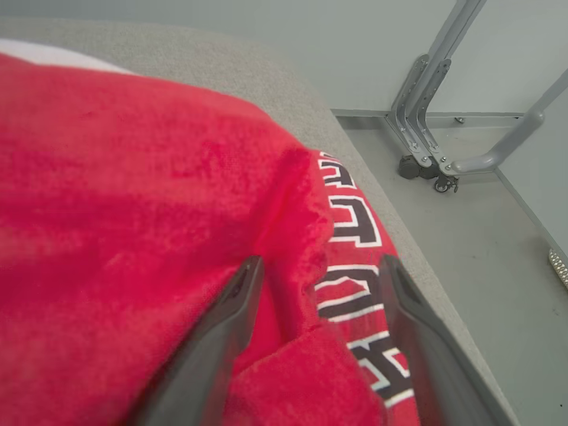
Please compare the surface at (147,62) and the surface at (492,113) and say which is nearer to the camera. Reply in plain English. The surface at (147,62), it seems.
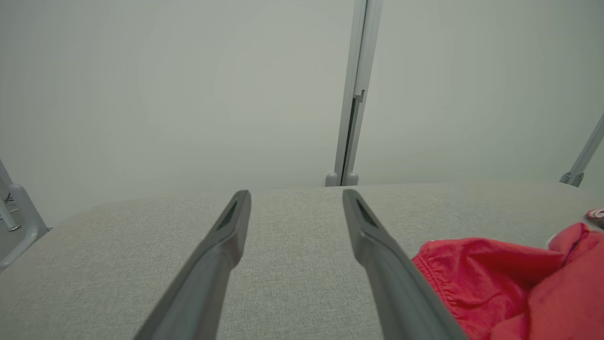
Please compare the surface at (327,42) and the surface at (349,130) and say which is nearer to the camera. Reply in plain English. The surface at (327,42), it seems.
